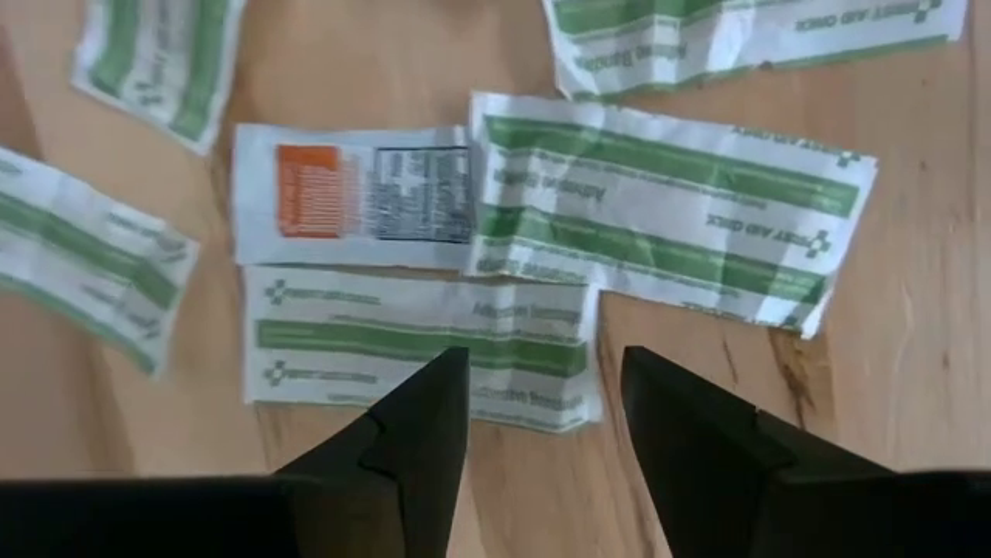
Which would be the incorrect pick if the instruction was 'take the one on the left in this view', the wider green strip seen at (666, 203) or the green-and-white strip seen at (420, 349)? The wider green strip.
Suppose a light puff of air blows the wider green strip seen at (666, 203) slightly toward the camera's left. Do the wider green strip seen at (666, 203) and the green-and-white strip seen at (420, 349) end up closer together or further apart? Closer together.
